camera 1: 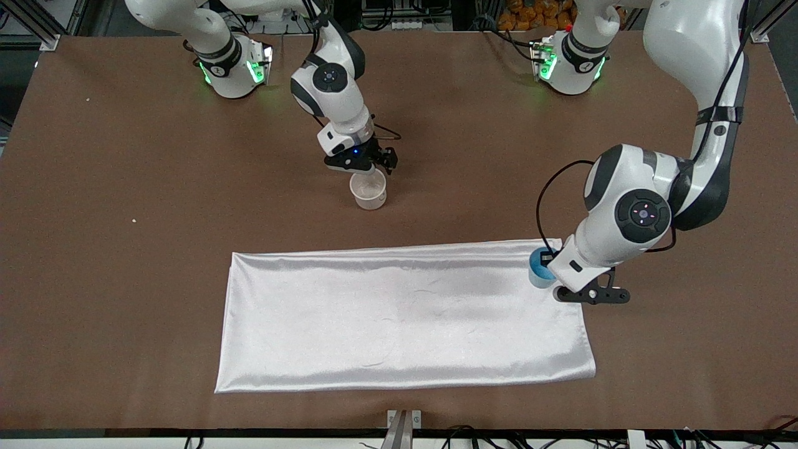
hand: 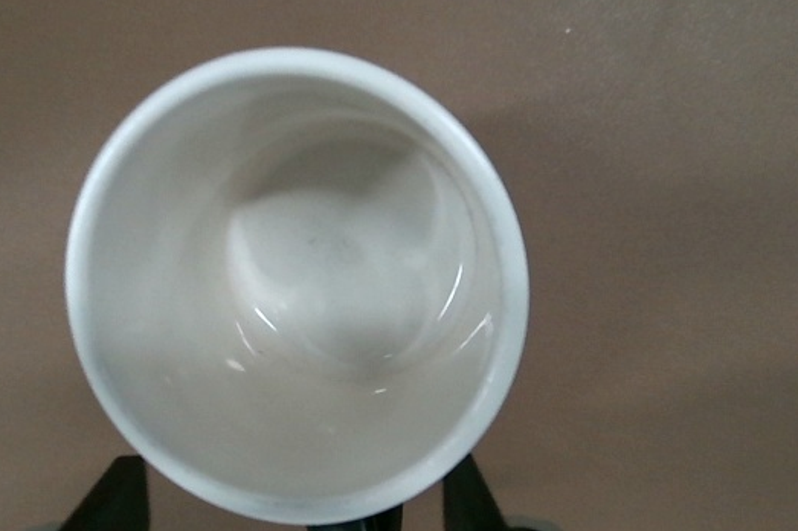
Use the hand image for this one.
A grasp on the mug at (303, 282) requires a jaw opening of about 9.5 cm.
